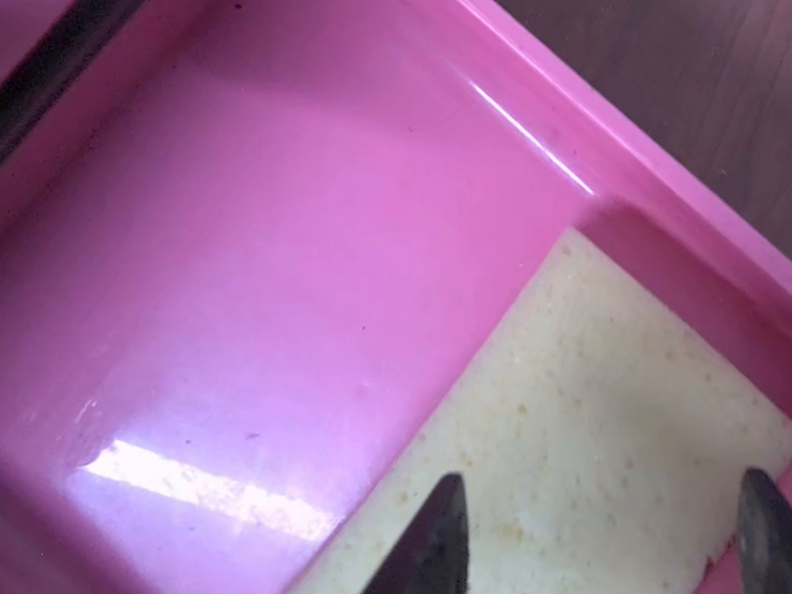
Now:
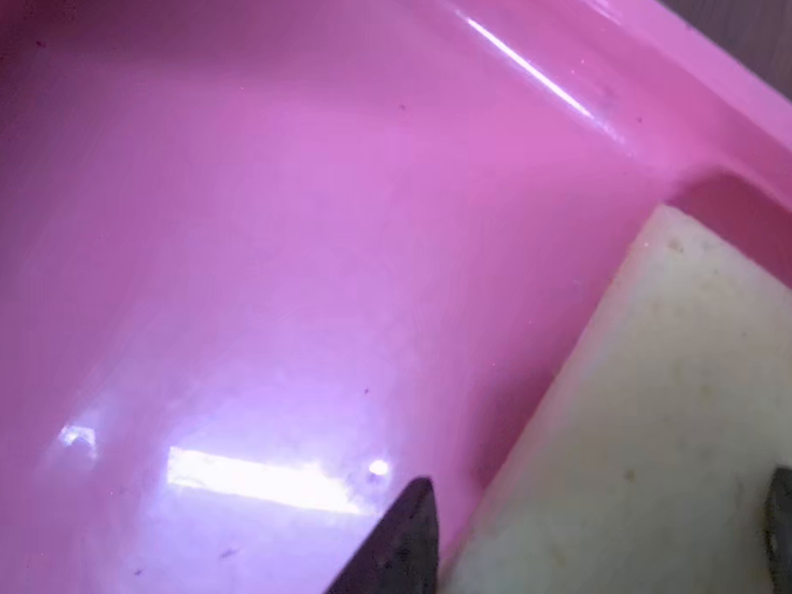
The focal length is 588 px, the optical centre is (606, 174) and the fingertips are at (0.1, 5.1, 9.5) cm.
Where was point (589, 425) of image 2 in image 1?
[498, 370]
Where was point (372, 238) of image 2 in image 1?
[374, 222]
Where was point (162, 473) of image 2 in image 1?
[214, 372]
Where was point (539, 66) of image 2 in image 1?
[508, 110]
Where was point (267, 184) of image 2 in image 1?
[302, 174]
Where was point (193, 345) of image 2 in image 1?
[248, 282]
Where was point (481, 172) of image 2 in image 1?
[460, 183]
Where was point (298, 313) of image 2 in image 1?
[323, 267]
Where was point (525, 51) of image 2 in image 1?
[499, 99]
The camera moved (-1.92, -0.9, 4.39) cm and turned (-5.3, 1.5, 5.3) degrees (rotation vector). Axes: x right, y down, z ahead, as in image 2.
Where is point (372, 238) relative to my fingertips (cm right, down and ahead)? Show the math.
Match in image 1: (374, 222)
Lens distortion: small
With the camera's turn undone = (374, 222) rotated by (5.3, -1.5, -5.3) degrees = (360, 190)
Shift in y = 190 - 238 = -48 px
Pixels from centre = 190 - 174 = 16 px
Depth = (focal length * move down - pixels from centre * move ahead) / shift = (588 * (-0.9) - 16 * 4.39) / (-48) = (-529.2 - 70.24) / (-48) = -599.44 / (-48) = 12.5 cm
Right of the camera = (x - centre x) * depth / focal length = (372 - 606) * 12.5 / 588 = -5.0 cm
Down from the camera = (y - centre y) * depth / focal length = (238 - 174) * 12.5 / 588 = 1.4 cm
Offset = (right, down, depth) - fingertips = (-5.0, 1.4, 12.5) - (0.1, 5.1, 9.5) = (-5.1, -3.7, 3.0) cm
Between the fingers? no
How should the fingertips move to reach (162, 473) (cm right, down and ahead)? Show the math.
Match in image 1: (214, 372)
Lens distortion: small
With the camera's turn undone = (214, 372) rotated by (5.3, -1.5, -5.3) degrees = (221, 351)
Shift in y = 351 - 473 = -122 px
Pixels from centre = 351 - 174 = 177 px
Depth = (focal length * move down - pixels from centre * move ahead) / shift = (588 * (-0.9) - 177 * 4.39) / (-122) = (-529.2 - 777.03) / (-122) = -1306.23 / (-122) = 10.7 cm
Right of the camera ≈ -8.1 cm
Down from the camera ≈ 5.1 cm
Offset = (right, down, depth) - fingertips = (-8.1, 5.1, 10.7) - (0.1, 5.1, 9.5) = (-8.2, 0.0, 1.2) cm
Between the fingers? no
